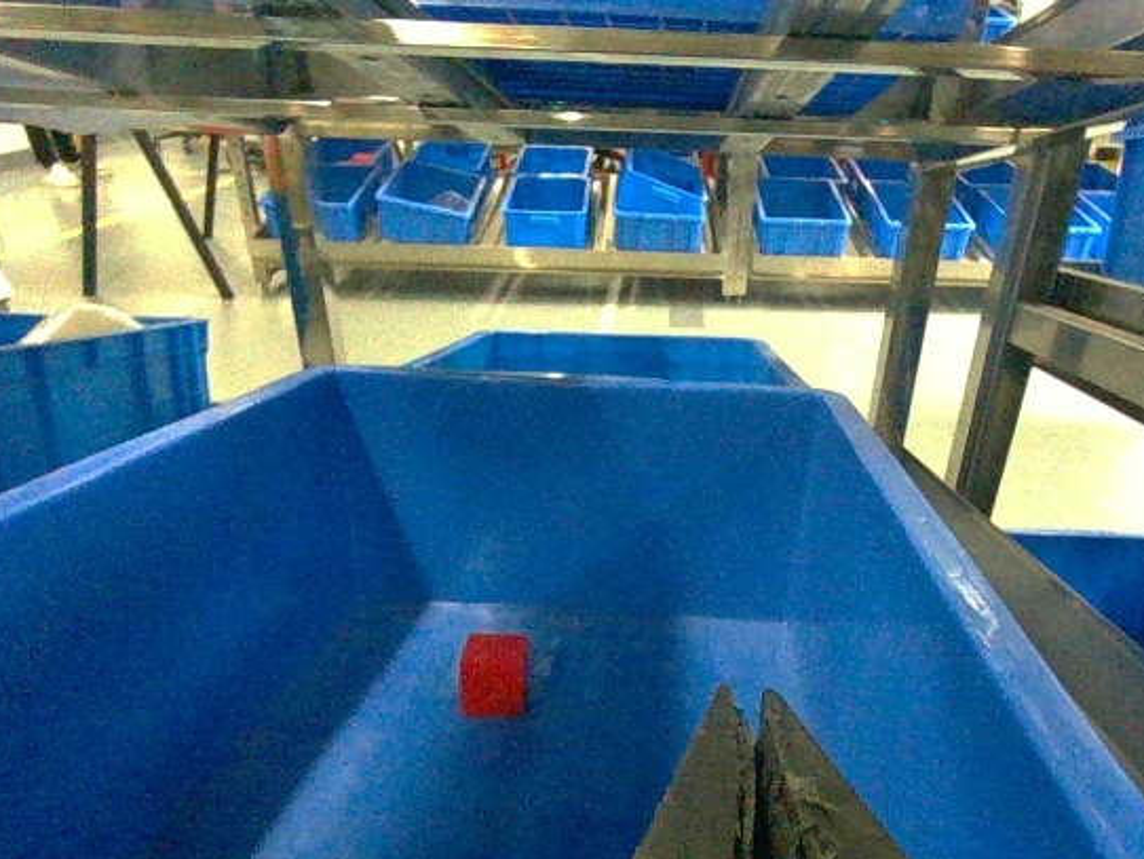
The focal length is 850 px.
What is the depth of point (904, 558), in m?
0.32
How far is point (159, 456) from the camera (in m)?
0.38
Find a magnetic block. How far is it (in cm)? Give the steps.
Pixel: (492, 672)
Edge pixels: (491, 719), (496, 635)
Span in the image = sqrt((496 - 491)^2 + (719 - 635)^2) = 84 px
Actual span ≈ 4.8 cm
Distance = focal length * actual span / span in the image = 850 * 4.8 / 84 = 48.6 cm
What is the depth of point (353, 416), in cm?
56.4
